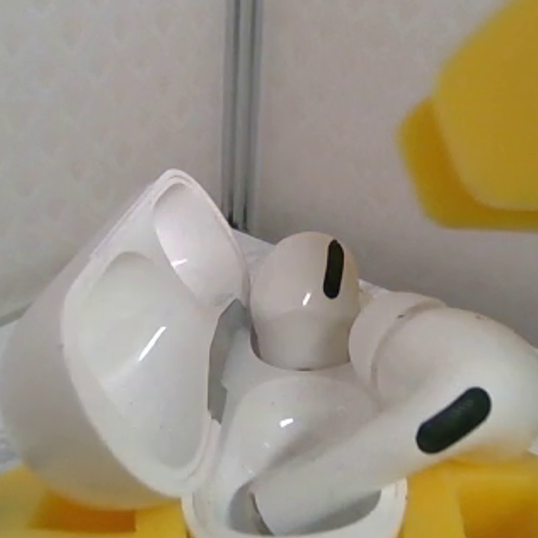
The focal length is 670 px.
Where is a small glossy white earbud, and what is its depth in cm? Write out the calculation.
Pixel: (305, 290)
Edges: (251, 301), (358, 301)
Apparent size = 358 - 251 = 107 px
Physical size ≈ 1.5 cm
Depth = focal length * physical size / apparent size = 670 * 1.5 / 107 = 9.4 cm
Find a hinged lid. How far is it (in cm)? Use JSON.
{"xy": [104, 366], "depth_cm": 6.8}
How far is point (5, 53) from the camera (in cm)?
59.7
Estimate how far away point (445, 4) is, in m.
0.695
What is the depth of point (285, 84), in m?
0.847
